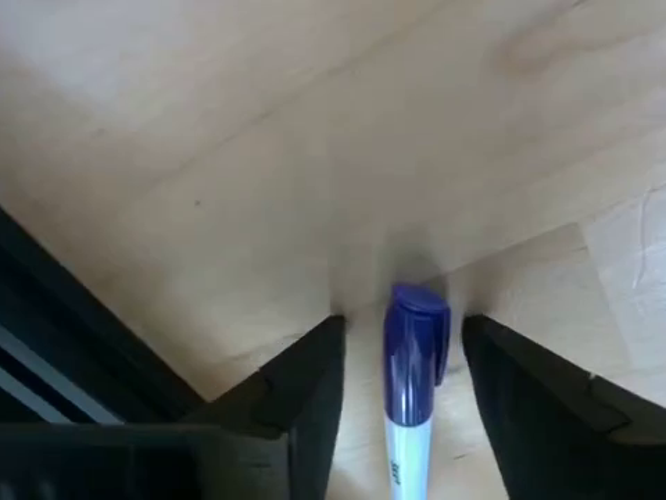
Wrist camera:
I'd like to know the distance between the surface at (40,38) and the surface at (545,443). ~11.2 cm
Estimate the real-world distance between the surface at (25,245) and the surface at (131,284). ~2.6 cm
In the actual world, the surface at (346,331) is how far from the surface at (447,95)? ~6.2 cm
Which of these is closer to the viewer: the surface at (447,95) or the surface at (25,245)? the surface at (447,95)
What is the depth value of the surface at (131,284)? ~11.5 cm
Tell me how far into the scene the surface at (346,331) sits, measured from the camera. ~11.4 cm
